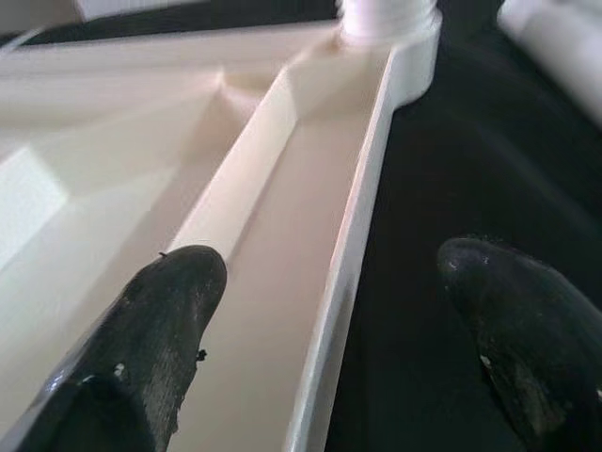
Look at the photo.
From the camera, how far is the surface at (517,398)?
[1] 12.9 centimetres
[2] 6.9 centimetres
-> [2] 6.9 centimetres
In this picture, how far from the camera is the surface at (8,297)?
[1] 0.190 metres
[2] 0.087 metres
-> [1] 0.190 metres
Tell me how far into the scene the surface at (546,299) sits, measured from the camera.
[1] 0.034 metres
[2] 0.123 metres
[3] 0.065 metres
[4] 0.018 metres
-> [3] 0.065 metres
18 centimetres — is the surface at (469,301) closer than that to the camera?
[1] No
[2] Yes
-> [2] Yes
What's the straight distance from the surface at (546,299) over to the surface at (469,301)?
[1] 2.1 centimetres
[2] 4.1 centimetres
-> [1] 2.1 centimetres
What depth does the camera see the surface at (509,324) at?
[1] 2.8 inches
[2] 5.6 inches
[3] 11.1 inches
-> [1] 2.8 inches
